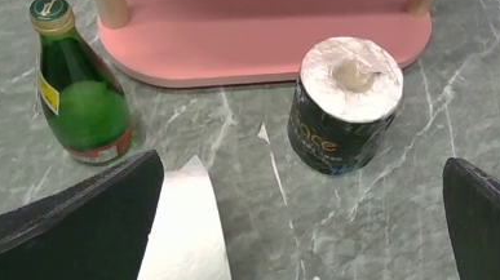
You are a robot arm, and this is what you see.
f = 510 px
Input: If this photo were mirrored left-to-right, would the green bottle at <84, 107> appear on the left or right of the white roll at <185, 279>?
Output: right
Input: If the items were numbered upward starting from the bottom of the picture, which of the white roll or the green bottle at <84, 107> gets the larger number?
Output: the green bottle
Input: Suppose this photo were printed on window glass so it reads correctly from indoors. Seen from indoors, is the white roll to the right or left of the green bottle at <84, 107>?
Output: right
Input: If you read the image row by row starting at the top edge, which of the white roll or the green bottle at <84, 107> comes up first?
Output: the green bottle
